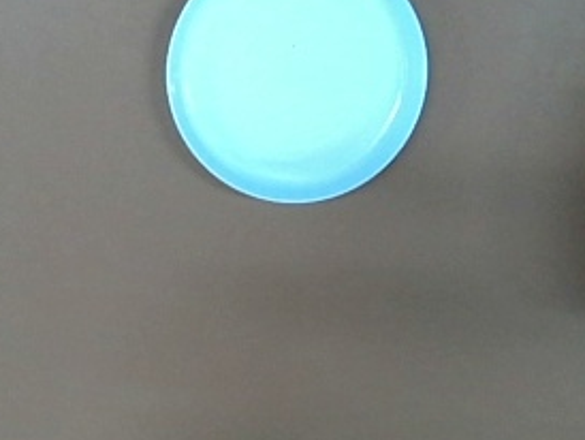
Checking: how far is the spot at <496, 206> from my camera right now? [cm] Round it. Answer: 65 centimetres
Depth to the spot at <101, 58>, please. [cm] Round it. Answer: 59 centimetres
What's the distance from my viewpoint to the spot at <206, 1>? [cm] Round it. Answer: 58 centimetres
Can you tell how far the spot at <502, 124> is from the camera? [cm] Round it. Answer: 63 centimetres
